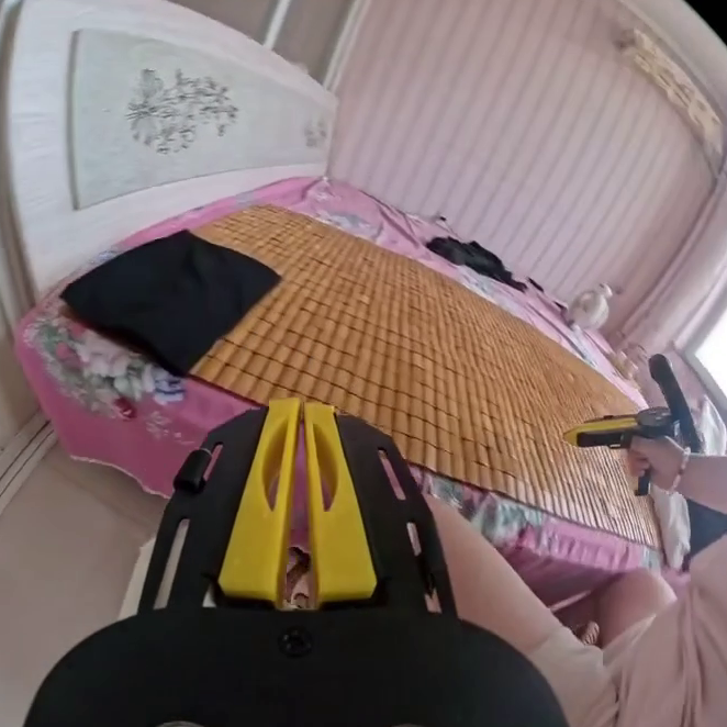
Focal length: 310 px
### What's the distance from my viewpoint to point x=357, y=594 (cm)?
The camera is 5.5 centimetres from point x=357, y=594.

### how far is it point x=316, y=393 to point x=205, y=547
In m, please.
Close to 0.360 metres.

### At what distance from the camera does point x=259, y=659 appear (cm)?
The camera is 3.5 centimetres from point x=259, y=659.

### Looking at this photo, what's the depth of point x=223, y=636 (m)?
About 0.037 metres from the camera.

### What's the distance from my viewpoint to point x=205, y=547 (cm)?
Roughly 5.7 centimetres.

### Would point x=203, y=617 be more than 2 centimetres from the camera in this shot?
Yep

